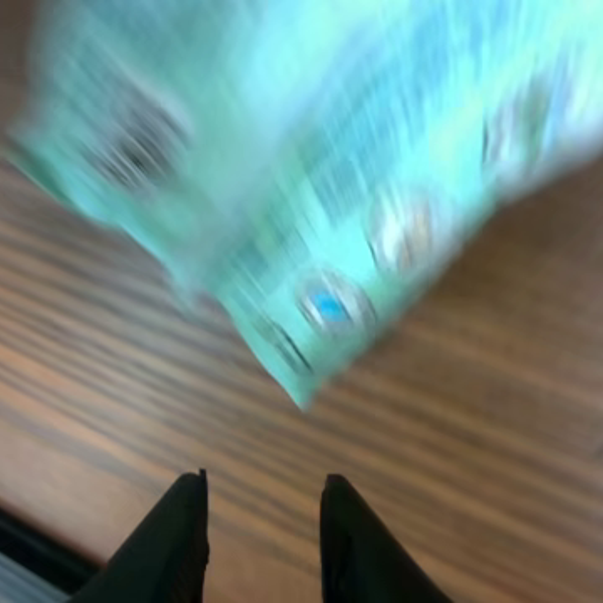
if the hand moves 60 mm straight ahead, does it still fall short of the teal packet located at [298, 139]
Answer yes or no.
No
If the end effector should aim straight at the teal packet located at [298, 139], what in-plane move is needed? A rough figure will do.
Right: 7 mm / up: 56 mm
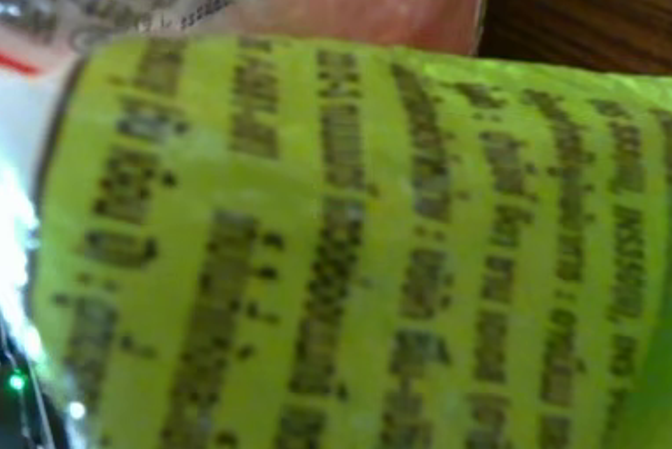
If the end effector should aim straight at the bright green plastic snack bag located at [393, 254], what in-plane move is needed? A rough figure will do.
Right: 7 mm / up: 46 mm
